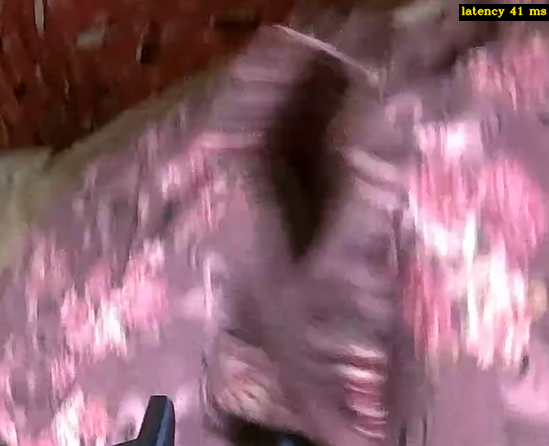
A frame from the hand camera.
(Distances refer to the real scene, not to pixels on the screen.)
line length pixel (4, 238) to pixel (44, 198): 0.079 m.
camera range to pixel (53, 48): 0.354 m.
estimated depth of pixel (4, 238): 0.402 m.
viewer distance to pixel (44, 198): 0.383 m.
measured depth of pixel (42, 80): 0.388 m.
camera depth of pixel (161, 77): 0.388 m.
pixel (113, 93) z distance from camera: 0.407 m.
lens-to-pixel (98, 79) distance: 0.391 m.
